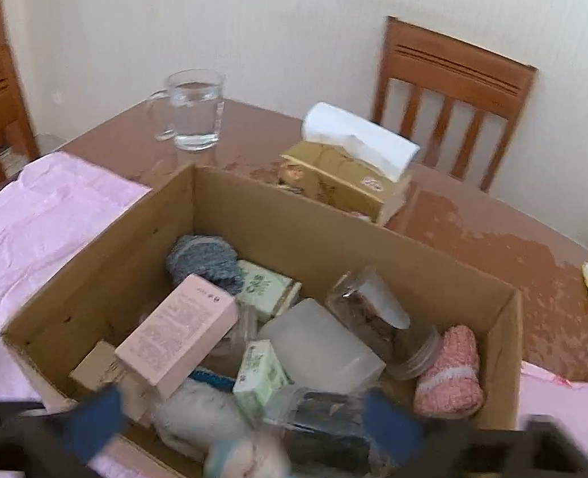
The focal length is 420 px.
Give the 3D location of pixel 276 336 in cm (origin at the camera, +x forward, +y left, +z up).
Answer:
(30.6, 1.3, -7.2)

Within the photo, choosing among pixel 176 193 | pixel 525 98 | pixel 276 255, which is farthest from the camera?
pixel 525 98

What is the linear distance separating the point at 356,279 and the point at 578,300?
344 millimetres

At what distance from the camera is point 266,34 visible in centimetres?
112.5

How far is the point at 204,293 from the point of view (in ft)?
0.90

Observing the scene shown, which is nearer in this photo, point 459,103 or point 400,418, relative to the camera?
point 400,418

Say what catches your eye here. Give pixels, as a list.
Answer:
- soft toy (249, 466)

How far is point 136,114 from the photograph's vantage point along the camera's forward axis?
0.64 metres

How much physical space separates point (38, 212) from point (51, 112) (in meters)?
1.68

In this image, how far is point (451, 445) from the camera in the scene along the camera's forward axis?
7.6 centimetres

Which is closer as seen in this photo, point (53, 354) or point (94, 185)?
point (53, 354)

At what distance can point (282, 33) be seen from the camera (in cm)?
110.4

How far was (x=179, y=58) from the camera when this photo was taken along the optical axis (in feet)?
4.23

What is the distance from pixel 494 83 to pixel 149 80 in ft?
3.69

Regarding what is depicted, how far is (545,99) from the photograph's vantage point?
88.5 centimetres

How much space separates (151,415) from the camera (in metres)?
0.24

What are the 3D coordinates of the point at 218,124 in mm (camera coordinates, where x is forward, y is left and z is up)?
(575, 103, 164)

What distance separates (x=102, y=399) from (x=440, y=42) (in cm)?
104.4
